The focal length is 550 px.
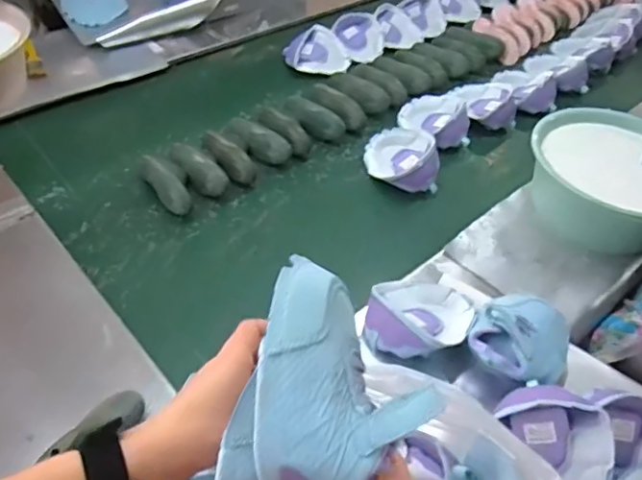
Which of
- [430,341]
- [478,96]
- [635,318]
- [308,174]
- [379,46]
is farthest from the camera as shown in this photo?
[379,46]

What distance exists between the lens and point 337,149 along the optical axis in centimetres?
116.5

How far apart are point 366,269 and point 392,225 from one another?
0.119m

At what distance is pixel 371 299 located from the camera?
0.812 m

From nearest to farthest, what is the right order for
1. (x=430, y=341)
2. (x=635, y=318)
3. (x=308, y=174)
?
(x=430, y=341) < (x=635, y=318) < (x=308, y=174)

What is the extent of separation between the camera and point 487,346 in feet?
2.454

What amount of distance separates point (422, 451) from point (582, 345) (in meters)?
0.378

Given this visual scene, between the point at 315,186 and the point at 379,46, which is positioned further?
the point at 379,46

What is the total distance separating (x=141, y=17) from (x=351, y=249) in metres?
0.808

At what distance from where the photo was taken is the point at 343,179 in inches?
42.96

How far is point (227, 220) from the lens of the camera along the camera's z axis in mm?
985

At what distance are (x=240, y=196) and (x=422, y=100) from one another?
1.668ft

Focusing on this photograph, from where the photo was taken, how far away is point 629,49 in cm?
152.9

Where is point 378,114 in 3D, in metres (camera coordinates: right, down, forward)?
(0.126, -0.276, 1.220)

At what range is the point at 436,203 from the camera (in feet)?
3.493

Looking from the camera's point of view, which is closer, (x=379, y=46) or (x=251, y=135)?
(x=251, y=135)

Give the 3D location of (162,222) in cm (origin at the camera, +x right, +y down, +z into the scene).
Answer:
(-27.7, -3.1, 97.3)

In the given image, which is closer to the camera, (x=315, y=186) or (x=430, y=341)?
(x=430, y=341)

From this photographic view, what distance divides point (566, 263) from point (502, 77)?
0.633 m

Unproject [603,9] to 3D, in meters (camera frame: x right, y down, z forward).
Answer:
(0.866, -0.709, 1.702)

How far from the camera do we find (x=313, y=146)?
1156mm

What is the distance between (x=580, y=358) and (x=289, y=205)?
21.23 inches

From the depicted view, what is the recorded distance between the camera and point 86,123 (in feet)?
3.804
